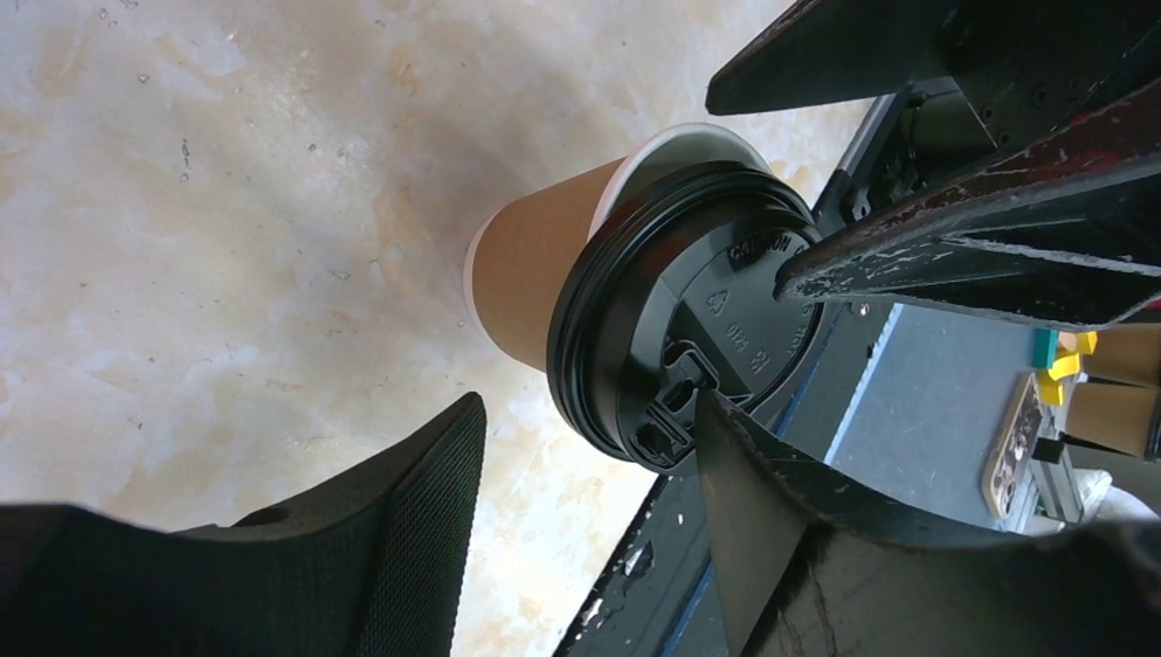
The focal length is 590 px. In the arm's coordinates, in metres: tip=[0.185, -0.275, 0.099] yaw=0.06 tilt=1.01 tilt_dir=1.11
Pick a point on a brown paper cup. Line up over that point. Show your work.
Brown paper cup: pixel (530, 242)
Going straight down, the gripper lands at: (590, 405)
Gap right in the picture ≈ 0.002 m
Gap up in the picture ≈ 0.043 m
Picture right, in the arm's axes = (cos(yaw), sin(yaw)) = (cos(0.06), sin(0.06)) = (0.998, 0.060)
Picture up, in the arm's axes = (-sin(yaw), cos(yaw)) = (-0.060, 0.998)
Move = gap right × picture right + gap up × picture up = 0.002 × (0.998, 0.060) + 0.043 × (-0.060, 0.998) = (-0.001, 0.043) m
Goal = tip + move = (0.185, -0.275) + (-0.001, 0.043) = (0.184, -0.232) m
Length of the move = √((-0.001)² + 0.043²) = 0.043 m
Already lined up (within 0.02 m)? 0.043 ≥ 0.02, so no
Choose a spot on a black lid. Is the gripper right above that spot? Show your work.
Black lid: pixel (675, 325)
Going straight down, the gripper lands at: (590, 405)
Gap right in the picture ≈ 0.010 m
Gap up in the picture ≈ 0.020 m
Picture right, in the arm's axes = (cos(yaw), sin(yaw)) = (cos(0.06), sin(0.06)) = (0.998, 0.060)
Picture up, in the arm's axes = (-sin(yaw), cos(yaw)) = (-0.060, 0.998)
Move = gap right × picture right + gap up × picture up = 0.010 × (0.998, 0.060) + 0.020 × (-0.060, 0.998) = (0.009, 0.021) m
Goal = tip + move = (0.185, -0.275) + (0.009, 0.021) = (0.194, -0.254) m
Length of the move = √(0.009² + 0.021²) = 0.023 m
Lined up (within 0.02 m)? 0.023 ≥ 0.02, so no
